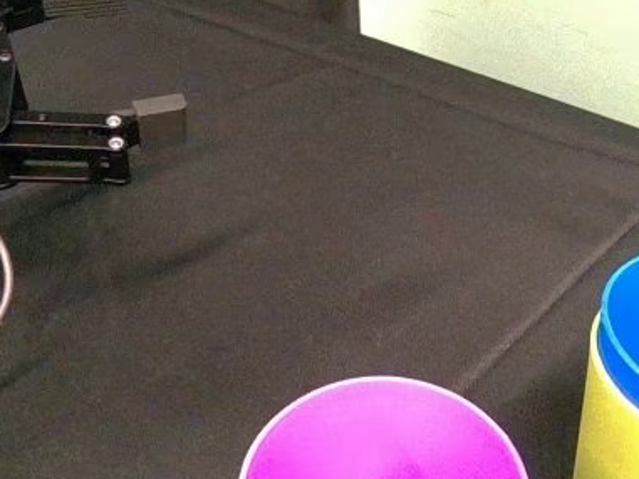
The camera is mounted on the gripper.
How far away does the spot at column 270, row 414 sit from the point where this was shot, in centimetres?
25.7 centimetres
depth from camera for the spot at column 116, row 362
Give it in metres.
0.285 metres
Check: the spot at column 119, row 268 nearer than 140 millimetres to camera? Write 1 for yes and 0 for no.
0
